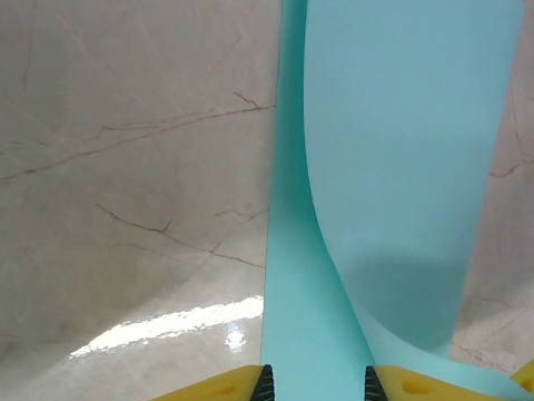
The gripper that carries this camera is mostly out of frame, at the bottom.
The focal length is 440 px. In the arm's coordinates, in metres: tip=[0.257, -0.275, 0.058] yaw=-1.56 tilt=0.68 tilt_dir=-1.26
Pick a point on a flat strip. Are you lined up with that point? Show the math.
Flat strip: pixel (310, 321)
Spot straight below the gripper: (230, 316)
Error right in the image: about 0.028 m
Error up in the image: about -0.011 m
Image right, in the arm's axes = (cos(yaw), sin(yaw)) = (cos(-1.56), sin(-1.56)) = (0.011, -1.000)
Image up, in the arm's axes = (-sin(yaw), cos(yaw)) = (1.000, 0.011)
Move = error right * image right + error up * image up = 0.028 * (0.011, -1.000) + (-0.011) * (1.000, 0.011) = (-0.011, -0.028) m
Target = tip + move = (0.257, -0.275) + (-0.011, -0.028) = (0.246, -0.303) m
Distance to move = sqrt((-0.011)^2 + (-0.028)^2) = 0.030 m
Lined up (within 0.02 m)? 0.030 >= 0.02, so no
